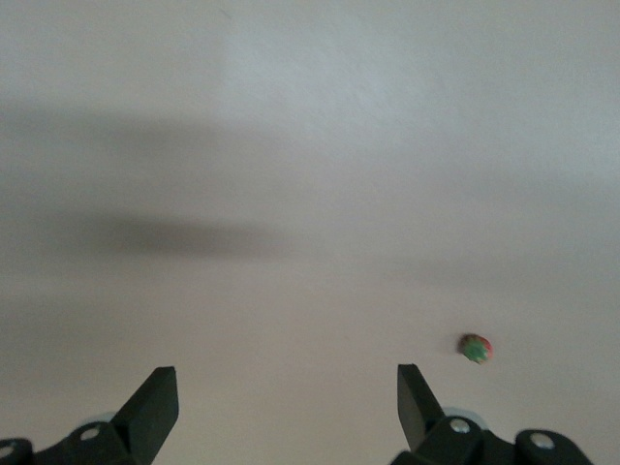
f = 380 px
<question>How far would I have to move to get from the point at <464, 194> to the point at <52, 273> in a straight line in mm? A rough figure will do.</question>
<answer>413 millimetres</answer>
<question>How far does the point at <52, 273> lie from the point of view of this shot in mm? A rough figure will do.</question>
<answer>349 millimetres</answer>
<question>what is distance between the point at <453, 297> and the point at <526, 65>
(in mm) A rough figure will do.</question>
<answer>250 millimetres</answer>
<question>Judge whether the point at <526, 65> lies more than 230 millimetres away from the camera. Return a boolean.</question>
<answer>true</answer>
